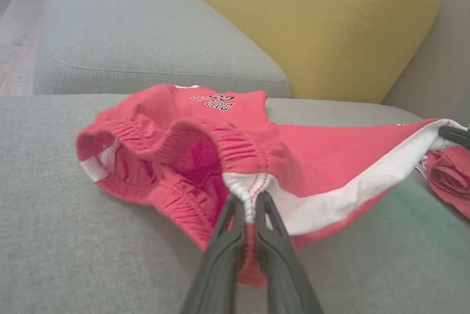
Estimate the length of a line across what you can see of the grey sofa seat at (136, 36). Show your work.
True span ≈ 52.2 cm
Edges: (40, 36), (248, 38)
Apparent span = √((248 − 40)² + (38 − 36)²) = 208 px
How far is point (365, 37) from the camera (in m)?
0.582
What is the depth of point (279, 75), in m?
0.655
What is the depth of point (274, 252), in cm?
7.6
